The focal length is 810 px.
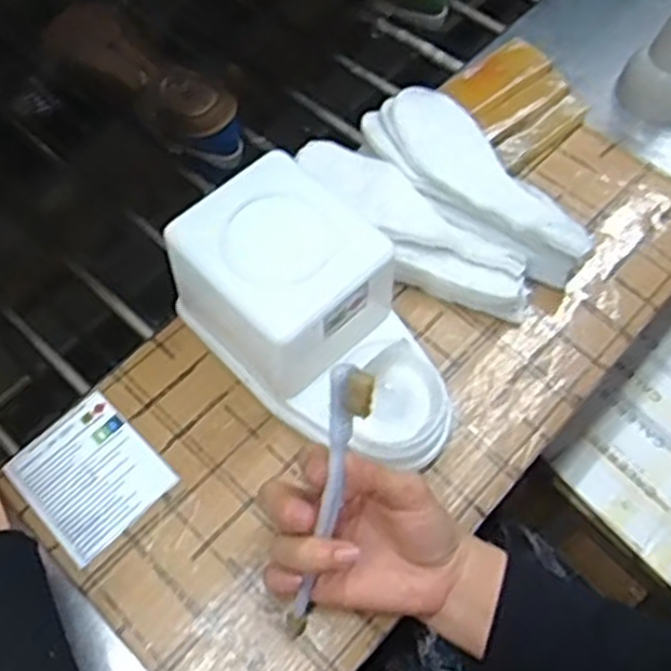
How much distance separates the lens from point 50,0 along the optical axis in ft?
2.983

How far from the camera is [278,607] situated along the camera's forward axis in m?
0.476

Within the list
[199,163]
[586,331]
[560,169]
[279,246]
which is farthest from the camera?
[199,163]

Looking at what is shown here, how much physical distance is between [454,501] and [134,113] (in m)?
0.421

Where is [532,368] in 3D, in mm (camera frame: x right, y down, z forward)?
(128, 20, 551)

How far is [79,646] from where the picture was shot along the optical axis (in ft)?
1.516

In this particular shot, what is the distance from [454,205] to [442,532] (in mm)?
236

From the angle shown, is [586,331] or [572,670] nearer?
[572,670]

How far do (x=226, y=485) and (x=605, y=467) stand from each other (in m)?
0.424

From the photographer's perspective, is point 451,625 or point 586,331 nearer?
point 451,625

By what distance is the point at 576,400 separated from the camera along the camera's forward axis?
0.545m

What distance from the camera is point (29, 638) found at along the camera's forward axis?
40.5 cm

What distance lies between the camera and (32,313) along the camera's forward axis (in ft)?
3.040

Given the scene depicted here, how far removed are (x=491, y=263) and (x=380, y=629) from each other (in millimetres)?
241

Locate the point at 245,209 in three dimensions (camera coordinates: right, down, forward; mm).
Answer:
(-54, -75, 471)

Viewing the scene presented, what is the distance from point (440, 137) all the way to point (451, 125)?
0.014m

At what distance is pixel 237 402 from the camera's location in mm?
531

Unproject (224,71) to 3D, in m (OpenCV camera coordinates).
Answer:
(-0.105, -0.249, 0.734)

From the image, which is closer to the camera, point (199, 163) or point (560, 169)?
point (560, 169)

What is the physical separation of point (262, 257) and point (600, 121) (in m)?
0.401

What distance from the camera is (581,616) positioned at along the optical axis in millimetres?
484

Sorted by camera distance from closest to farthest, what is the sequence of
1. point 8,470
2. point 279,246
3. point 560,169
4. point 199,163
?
point 279,246, point 8,470, point 560,169, point 199,163

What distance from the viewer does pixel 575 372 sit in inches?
21.73
